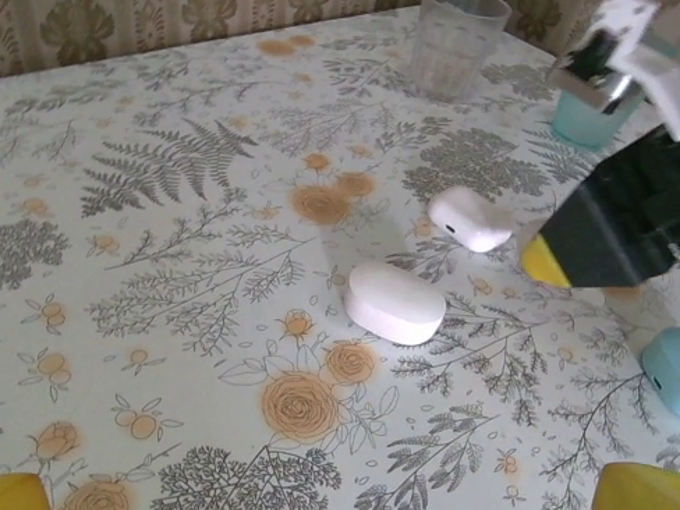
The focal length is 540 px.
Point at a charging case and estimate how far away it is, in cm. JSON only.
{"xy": [399, 307], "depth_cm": 30.7}
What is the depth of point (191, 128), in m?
0.45
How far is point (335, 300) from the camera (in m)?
0.34
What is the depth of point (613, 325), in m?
0.36
